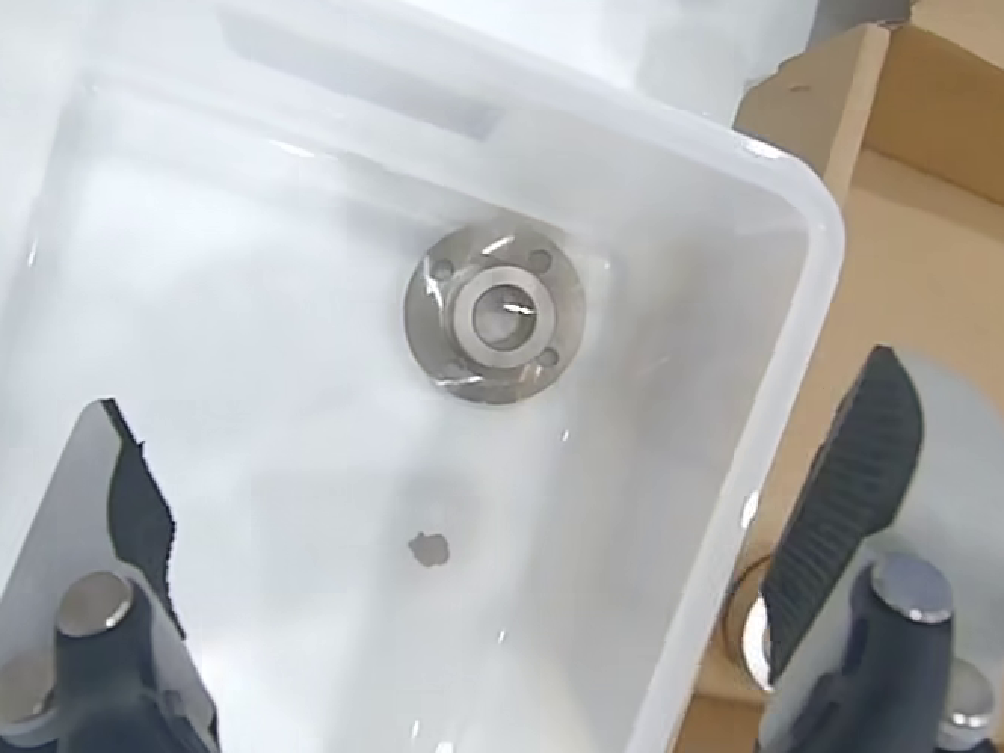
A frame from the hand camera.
To pick up the round metal flange at pixel column 497, row 308, how wide is it across? [cm] Just the number.
=> 5.8
How far is the round metal flange at pixel column 497, row 308 from where the picture was taken? [cm] Just the number.
=> 23.5
